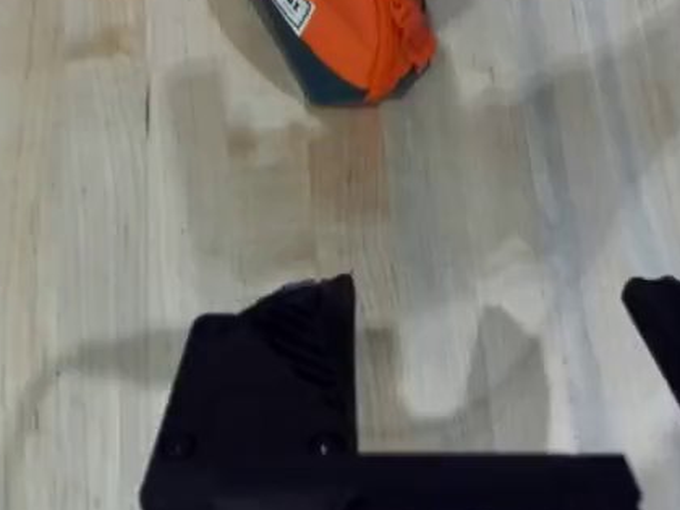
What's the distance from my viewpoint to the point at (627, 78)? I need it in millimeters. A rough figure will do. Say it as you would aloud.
Three hundred seventy-nine millimetres
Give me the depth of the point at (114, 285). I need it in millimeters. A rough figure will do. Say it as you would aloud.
Three hundred twenty millimetres
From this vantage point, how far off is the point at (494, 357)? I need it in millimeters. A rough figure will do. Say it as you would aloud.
Three hundred thirty-two millimetres
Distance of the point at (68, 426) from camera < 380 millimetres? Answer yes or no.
Yes
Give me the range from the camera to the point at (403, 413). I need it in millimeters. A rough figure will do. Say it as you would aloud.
Three hundred twenty millimetres
